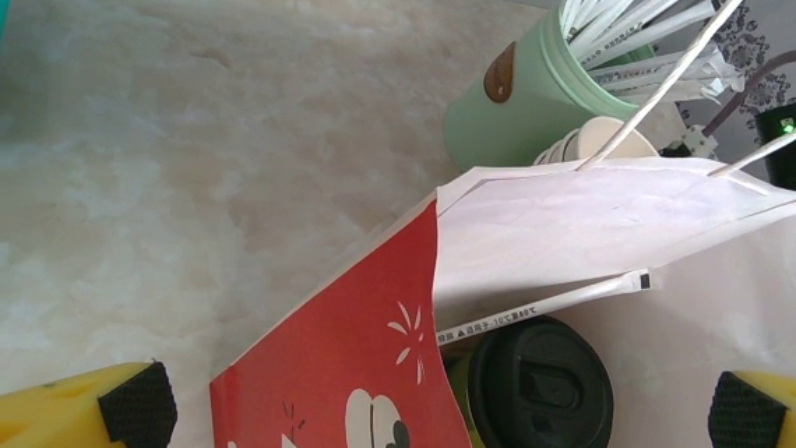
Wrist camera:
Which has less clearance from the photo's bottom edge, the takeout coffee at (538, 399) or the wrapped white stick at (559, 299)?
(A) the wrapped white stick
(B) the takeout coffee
B
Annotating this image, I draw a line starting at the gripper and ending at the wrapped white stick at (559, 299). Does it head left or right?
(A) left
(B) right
B
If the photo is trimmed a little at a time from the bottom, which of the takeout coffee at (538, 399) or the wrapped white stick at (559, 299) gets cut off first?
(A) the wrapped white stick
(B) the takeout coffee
B
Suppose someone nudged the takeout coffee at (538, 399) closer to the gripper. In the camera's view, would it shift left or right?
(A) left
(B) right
A
